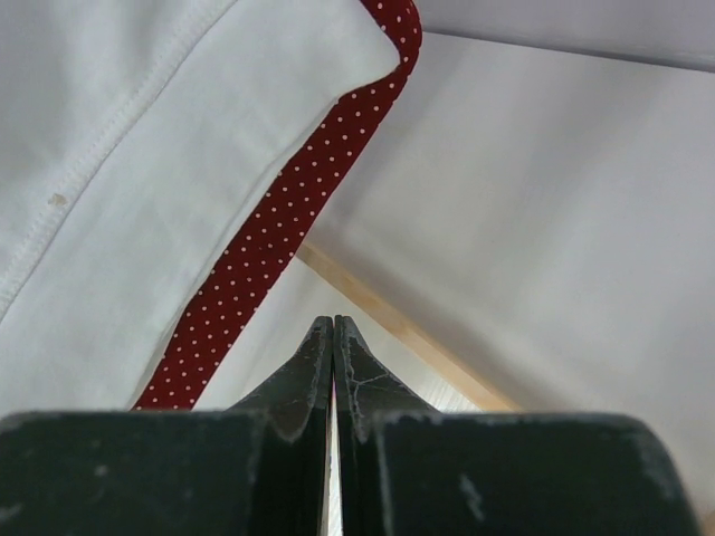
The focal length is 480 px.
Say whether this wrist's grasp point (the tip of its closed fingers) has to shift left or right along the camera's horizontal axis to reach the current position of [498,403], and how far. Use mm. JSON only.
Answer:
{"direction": "right", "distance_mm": 108}

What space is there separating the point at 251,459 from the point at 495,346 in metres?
0.347

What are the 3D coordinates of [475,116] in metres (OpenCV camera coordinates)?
(0.096, -0.124, 0.401)

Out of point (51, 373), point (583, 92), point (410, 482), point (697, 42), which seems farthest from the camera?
point (583, 92)

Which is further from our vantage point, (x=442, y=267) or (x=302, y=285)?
(x=302, y=285)

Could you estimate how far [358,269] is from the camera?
1.397 feet

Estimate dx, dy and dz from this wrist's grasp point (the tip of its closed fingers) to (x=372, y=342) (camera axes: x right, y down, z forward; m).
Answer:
(0.020, 0.045, 0.257)

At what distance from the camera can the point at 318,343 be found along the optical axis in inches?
4.58

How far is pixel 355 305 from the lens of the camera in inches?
16.33

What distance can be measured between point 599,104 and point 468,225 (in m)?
0.126

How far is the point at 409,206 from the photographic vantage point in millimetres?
414

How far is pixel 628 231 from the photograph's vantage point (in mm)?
333

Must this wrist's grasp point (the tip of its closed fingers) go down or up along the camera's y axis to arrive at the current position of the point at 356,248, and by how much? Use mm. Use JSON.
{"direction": "up", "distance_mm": 35}

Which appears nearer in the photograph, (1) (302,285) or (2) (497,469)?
(2) (497,469)

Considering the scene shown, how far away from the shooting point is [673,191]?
1.068ft

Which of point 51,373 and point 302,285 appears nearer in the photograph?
point 51,373

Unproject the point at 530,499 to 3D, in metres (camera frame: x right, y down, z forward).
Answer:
(0.011, 0.015, 0.031)

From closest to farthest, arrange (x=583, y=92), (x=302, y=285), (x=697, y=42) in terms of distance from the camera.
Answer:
(x=697, y=42) < (x=583, y=92) < (x=302, y=285)

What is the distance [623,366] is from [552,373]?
4.4 cm

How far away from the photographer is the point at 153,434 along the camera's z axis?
33 mm

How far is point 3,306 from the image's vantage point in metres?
0.202

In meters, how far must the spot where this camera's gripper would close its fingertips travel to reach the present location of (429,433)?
0.116

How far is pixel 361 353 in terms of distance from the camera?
0.362ft

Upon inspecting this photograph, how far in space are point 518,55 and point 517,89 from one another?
0.100 feet

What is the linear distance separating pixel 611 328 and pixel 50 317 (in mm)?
330

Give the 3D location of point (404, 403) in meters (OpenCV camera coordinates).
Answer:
(0.008, 0.023, 0.081)

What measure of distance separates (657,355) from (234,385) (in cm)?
35.2
